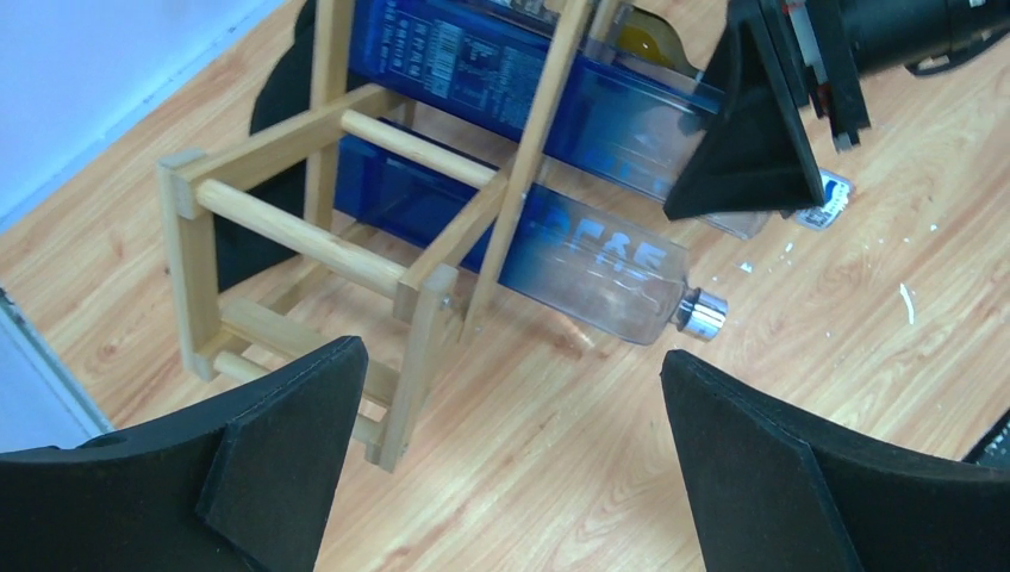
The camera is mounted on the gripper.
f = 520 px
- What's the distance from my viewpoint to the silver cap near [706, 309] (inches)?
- Maybe 13.6 inches.
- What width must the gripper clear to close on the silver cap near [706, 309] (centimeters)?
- Looks like 3.0 centimeters.
